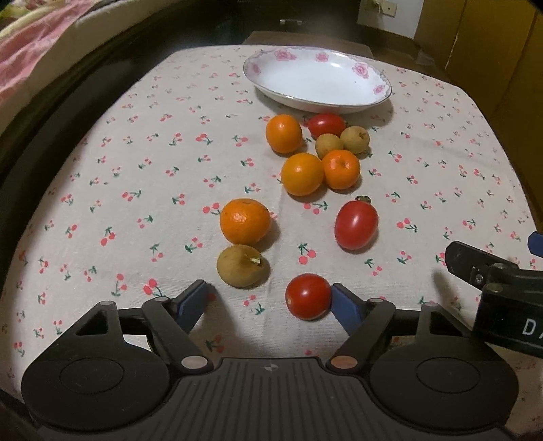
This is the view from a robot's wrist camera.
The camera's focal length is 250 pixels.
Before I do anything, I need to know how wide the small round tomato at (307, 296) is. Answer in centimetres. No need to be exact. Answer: approx. 3cm
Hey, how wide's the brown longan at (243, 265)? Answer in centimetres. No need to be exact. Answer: approx. 3cm
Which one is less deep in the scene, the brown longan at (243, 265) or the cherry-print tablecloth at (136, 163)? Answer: the brown longan
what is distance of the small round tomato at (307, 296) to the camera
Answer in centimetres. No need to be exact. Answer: approx. 14cm
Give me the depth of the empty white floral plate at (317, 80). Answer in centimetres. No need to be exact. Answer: approx. 30cm
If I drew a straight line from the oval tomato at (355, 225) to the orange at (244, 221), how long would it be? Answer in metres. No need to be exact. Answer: approx. 0.07m
